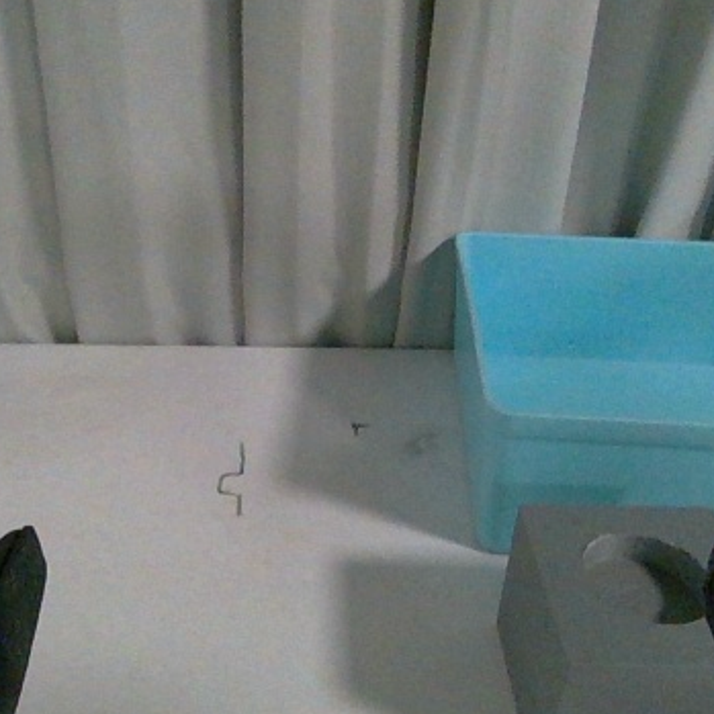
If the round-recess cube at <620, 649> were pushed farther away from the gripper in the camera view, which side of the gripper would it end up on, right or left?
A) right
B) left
A
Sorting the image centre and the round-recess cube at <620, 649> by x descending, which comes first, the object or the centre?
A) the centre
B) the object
B
